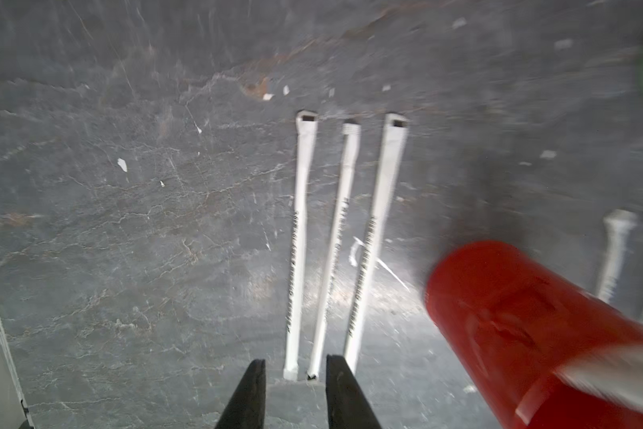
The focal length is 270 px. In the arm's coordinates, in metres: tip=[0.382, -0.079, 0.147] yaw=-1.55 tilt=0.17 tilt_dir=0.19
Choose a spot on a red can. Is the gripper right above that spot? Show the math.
Red can: pixel (517, 322)
Where the gripper would land: (302, 236)
Error right in the image: about 0.121 m
Error up in the image: about -0.018 m
Image right, in the arm's axes = (cos(yaw), sin(yaw)) = (cos(-1.55), sin(-1.55)) = (0.021, -1.000)
Image up, in the arm's axes = (-sin(yaw), cos(yaw)) = (1.000, 0.021)
Move = error right * image right + error up * image up = 0.121 * (0.021, -1.000) + (-0.018) * (1.000, 0.021) = (-0.015, -0.121) m
New position = tip + move = (0.382, -0.079) + (-0.015, -0.121) = (0.367, -0.200) m
Length of the move = sqrt((-0.015)^2 + (-0.121)^2) = 0.122 m
Lined up (within 0.02 m)? 0.122 >= 0.02, so no
